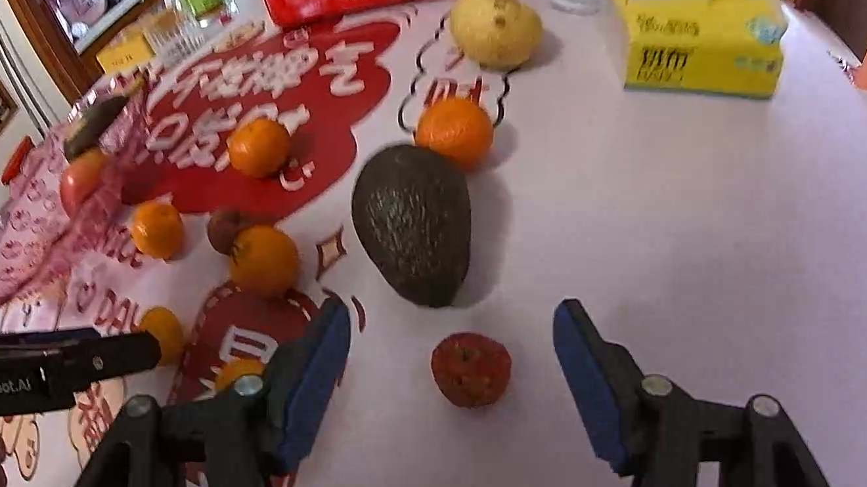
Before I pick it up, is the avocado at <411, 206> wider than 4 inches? No
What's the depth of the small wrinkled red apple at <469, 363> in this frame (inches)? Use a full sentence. The small wrinkled red apple at <469, 363> is at a depth of 5.7 inches.
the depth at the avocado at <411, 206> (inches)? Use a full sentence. From where the picture was taken, the avocado at <411, 206> is about 6.6 inches away.
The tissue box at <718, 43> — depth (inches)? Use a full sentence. The tissue box at <718, 43> sits 8.5 inches from the camera.
